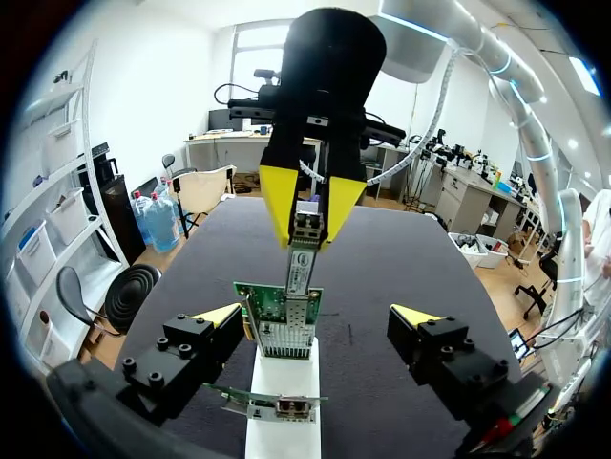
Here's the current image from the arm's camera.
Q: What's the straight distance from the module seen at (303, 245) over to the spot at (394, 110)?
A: I get 301.6 centimeters.
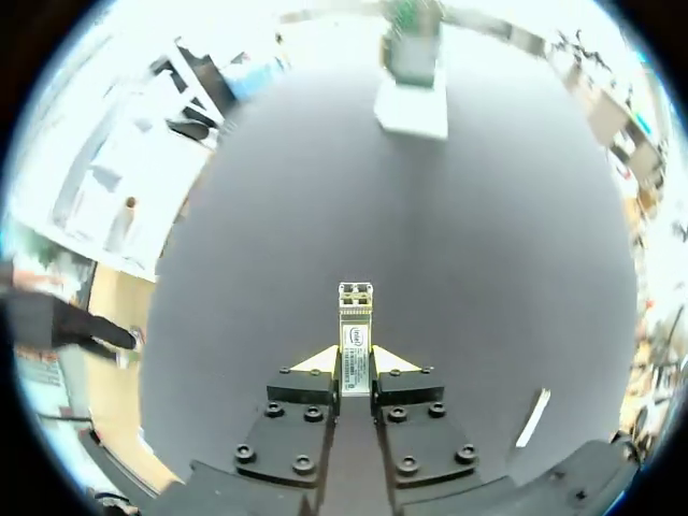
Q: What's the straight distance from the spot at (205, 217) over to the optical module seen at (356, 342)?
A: I get 23.0 centimeters.
